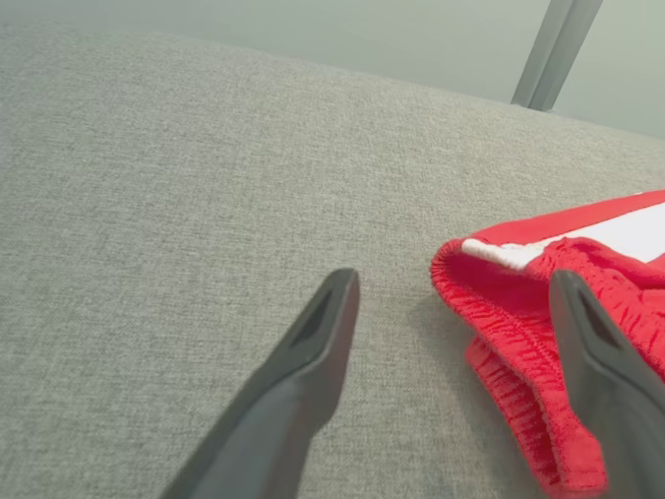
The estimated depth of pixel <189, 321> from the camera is one hundred seventy-nine millimetres.
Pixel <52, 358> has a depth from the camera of one hundred sixty-five millimetres.
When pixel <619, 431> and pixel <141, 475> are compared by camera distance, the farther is pixel <141, 475>.
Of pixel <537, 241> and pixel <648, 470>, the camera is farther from pixel <537, 241>.
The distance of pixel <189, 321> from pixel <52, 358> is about forty millimetres.
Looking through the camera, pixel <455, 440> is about one hundred fifty-four millimetres away.
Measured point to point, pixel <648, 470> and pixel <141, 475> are one hundred thirty-one millimetres apart.
